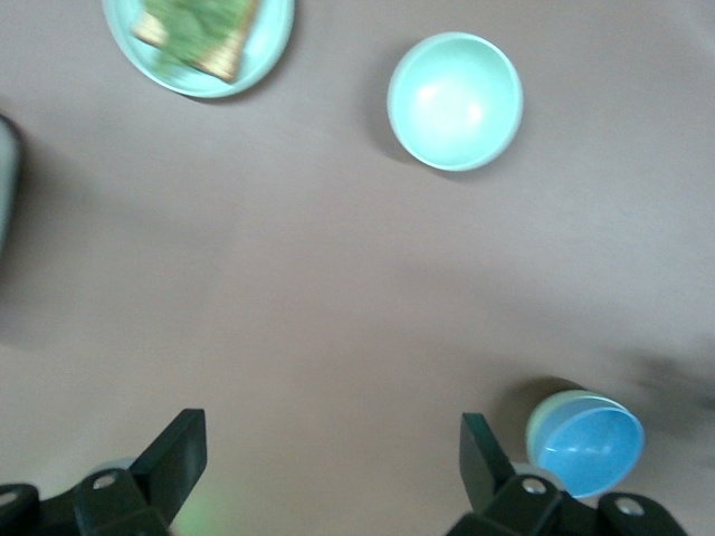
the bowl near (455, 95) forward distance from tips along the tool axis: 34.3 centimeters.
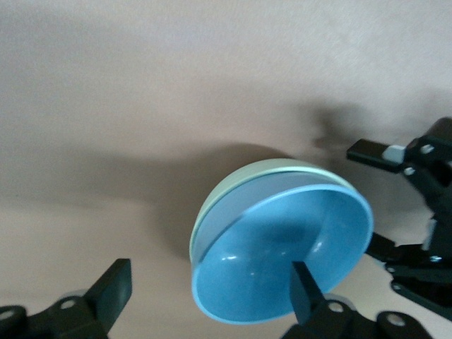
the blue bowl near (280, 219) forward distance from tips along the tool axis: 7.2 centimeters.
